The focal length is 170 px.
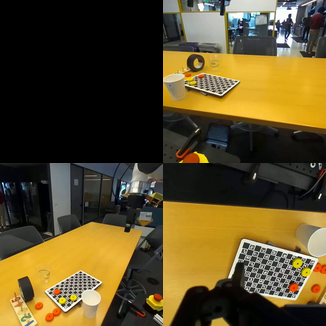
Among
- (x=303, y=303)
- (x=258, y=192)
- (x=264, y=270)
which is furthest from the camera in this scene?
(x=258, y=192)

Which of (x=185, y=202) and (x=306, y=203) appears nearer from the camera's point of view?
(x=185, y=202)

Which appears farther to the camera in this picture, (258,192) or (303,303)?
(258,192)

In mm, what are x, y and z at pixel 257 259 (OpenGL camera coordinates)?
(45, -49, -549)

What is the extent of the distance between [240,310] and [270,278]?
1.676 feet

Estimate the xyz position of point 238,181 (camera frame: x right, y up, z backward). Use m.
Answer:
(-0.051, 0.519, -1.383)

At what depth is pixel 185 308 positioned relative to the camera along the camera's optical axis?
94 millimetres

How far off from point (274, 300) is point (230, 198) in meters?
1.01

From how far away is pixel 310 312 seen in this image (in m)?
0.09

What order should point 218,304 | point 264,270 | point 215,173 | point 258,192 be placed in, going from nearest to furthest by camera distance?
1. point 218,304
2. point 264,270
3. point 215,173
4. point 258,192

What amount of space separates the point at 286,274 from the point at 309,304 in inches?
7.98

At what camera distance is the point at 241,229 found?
52.3cm

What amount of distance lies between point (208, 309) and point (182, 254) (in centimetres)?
44.5

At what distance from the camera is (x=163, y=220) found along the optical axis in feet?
1.58

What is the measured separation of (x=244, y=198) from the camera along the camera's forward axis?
1437 mm

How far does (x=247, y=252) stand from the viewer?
0.53m

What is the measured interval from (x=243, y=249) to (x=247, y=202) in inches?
39.30

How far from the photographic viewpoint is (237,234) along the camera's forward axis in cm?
52.7

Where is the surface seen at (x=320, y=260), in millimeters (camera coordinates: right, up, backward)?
(291, -60, -609)

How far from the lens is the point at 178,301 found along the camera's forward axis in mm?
578

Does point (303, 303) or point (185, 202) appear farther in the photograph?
point (303, 303)

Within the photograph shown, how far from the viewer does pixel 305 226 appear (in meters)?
0.52

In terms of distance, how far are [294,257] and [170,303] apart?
0.45 m
